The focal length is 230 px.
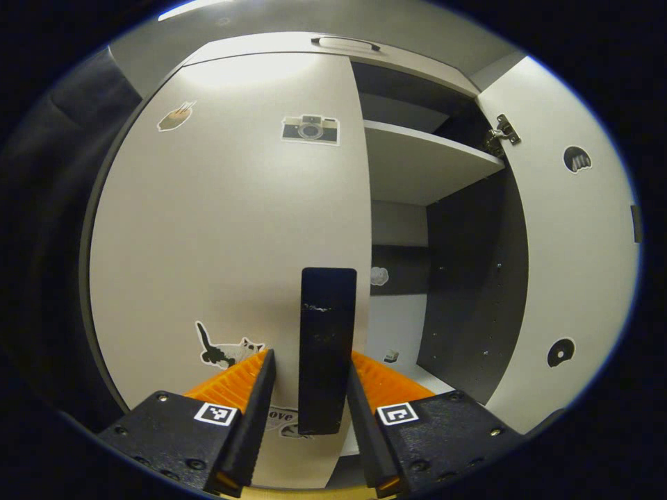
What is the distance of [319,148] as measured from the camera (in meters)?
0.161

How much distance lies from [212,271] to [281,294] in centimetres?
5.2

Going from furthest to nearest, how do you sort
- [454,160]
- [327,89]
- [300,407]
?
[454,160]
[327,89]
[300,407]

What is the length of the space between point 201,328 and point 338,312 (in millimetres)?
101

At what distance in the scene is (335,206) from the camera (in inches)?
6.15

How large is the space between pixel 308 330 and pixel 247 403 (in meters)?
0.056

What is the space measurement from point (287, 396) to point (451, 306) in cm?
35.9

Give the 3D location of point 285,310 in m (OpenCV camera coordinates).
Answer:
(-0.032, 0.046, 0.143)

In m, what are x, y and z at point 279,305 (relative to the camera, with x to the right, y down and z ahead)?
(-0.036, 0.043, 0.142)

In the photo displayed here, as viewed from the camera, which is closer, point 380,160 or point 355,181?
point 355,181

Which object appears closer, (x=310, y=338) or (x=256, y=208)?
(x=310, y=338)

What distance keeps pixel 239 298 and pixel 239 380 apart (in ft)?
0.209

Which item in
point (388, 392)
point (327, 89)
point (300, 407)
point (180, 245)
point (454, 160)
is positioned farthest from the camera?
point (454, 160)

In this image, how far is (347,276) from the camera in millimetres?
119

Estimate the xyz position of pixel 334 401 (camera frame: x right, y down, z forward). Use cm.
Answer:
(0.4, 10.9, 11.0)

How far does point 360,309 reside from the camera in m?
0.151

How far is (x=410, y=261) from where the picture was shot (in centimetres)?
48.7

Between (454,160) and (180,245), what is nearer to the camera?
(180,245)

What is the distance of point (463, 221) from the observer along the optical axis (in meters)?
0.355

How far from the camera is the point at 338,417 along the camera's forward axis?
0.357 ft

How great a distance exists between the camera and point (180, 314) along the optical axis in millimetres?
128

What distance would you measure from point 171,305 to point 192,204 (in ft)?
0.290

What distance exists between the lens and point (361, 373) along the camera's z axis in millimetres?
106
